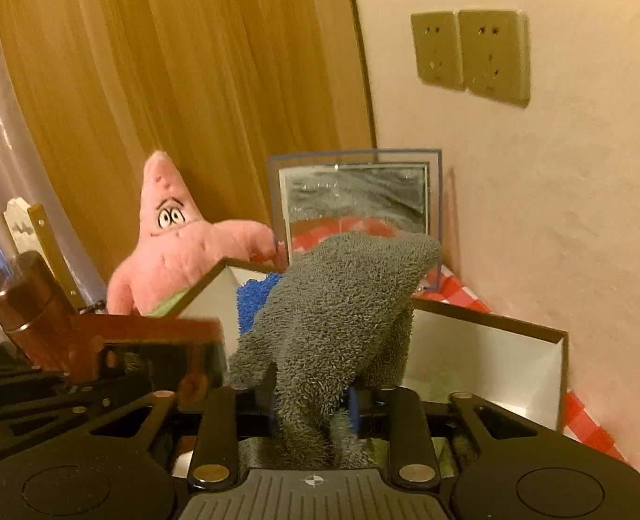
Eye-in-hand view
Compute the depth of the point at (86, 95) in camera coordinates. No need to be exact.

36cm

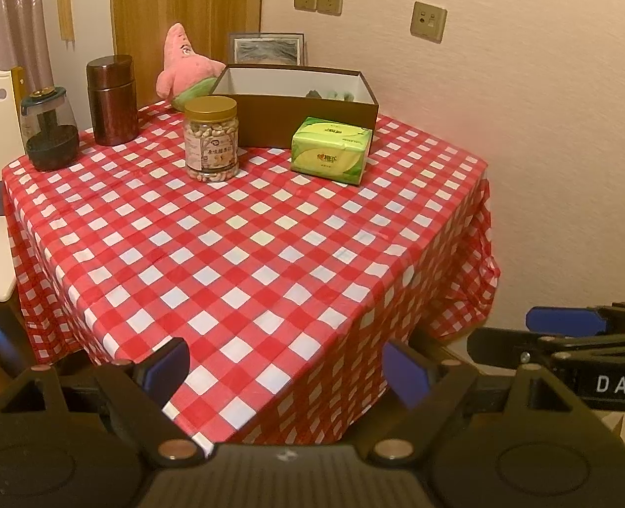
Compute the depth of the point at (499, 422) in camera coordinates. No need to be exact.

6cm

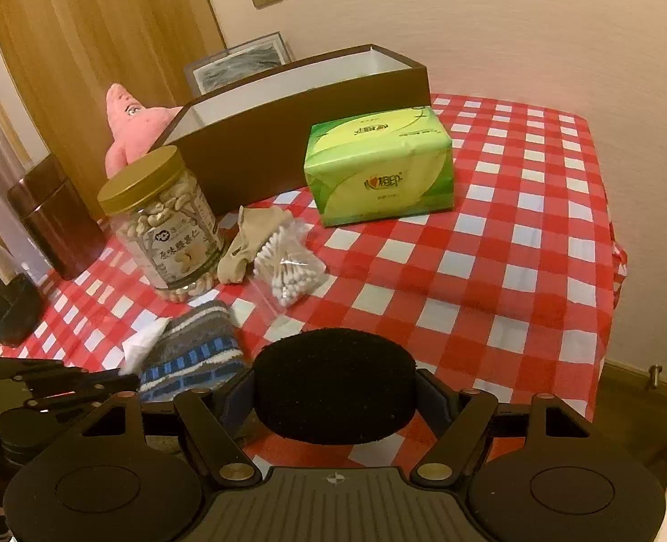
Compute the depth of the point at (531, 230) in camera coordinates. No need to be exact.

28cm

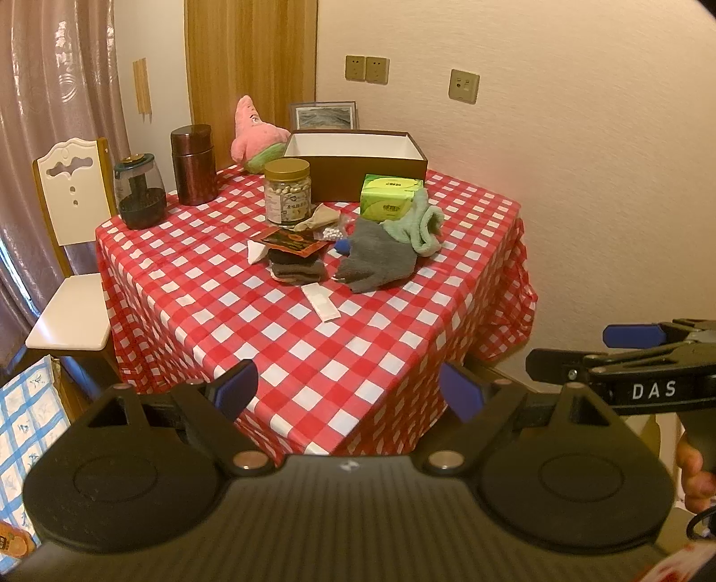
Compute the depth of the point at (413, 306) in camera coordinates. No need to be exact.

53cm

